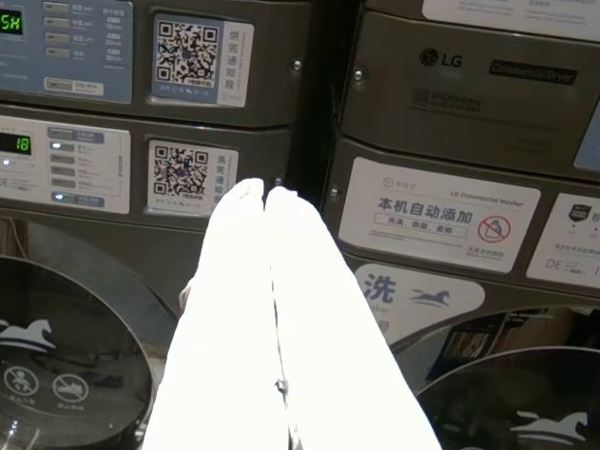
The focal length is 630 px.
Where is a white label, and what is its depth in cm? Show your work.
Location: (423, 215)
Edge pixels: (346, 200), (525, 232)
Size in the image = √((525 − 346)² + (232 − 200)²) = 182 px
Physical size ≈ 19.0 cm
Distance = focal length × physical size ÷ size in the image = 630 × 19.0 ÷ 182 = 65.8 cm
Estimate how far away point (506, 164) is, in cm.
63.1
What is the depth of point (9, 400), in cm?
95.7
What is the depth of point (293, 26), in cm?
62.2
